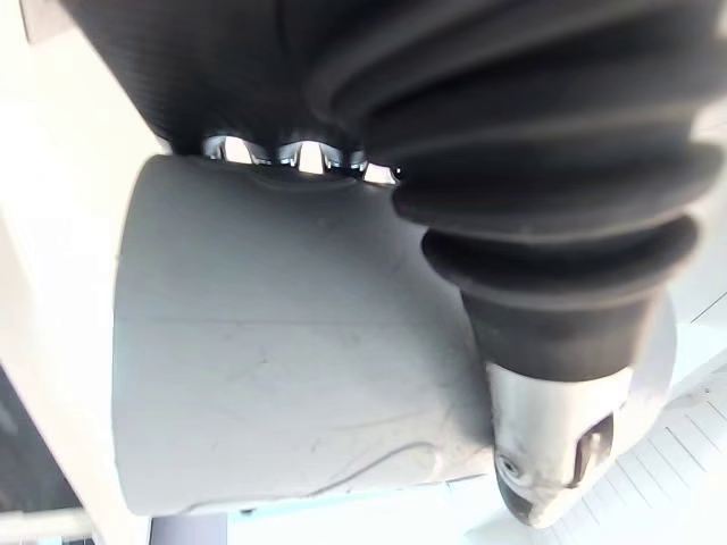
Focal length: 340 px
Depth-wise, which is further back, point (470, 421) or point (477, 286)? Use a full sentence.
Answer: Measured from the camera, the farther of point (470, 421) and point (477, 286) is point (470, 421).
Now find how far point (519, 372) is from point (477, 286). Answer in cm. Use a full sentence.
Answer: Taking depth into account, point (477, 286) and point (519, 372) are 2.1 centimeters apart.
Depth of point (248, 416) from the viewer (cm)? Tell me briefly.
Answer: The scene depth at point (248, 416) is 7.2 centimeters.
Camera-to-point (379, 323) range (cm)? Tell me briefly.
Answer: From the lens, point (379, 323) is about 7.7 centimeters away.
What's the camera depth reading for point (361, 271) (cm)? Tell me briefly.
Answer: The distance from the camera to point (361, 271) is 7.9 centimeters.
Estimate how far from the lens point (210, 311) is. Answer in cm. Tell me briefly.
Answer: Measured from the camera, point (210, 311) is 7.2 centimeters away.
